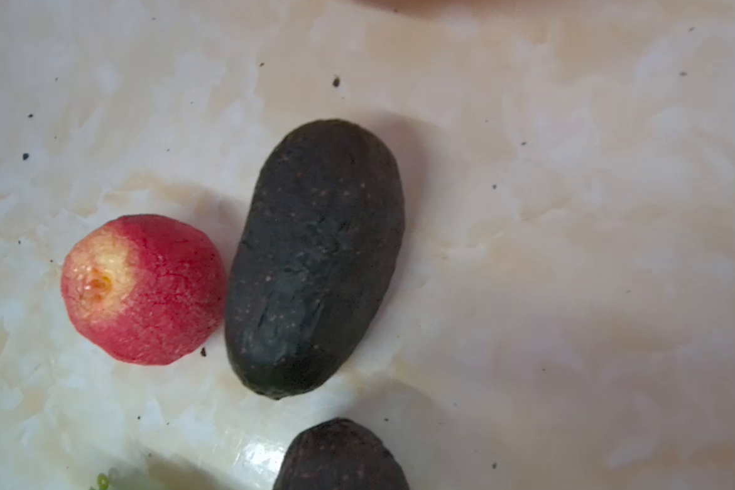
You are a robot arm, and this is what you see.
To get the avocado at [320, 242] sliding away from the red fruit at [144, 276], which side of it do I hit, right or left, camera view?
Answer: Left
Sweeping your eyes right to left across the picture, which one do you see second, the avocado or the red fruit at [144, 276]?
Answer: The red fruit
